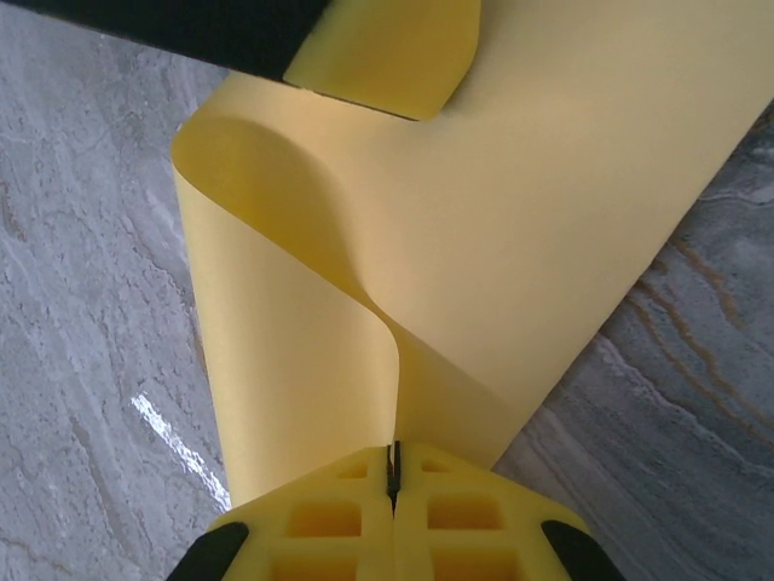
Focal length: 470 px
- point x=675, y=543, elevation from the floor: 0 mm.
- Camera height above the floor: 88 mm.
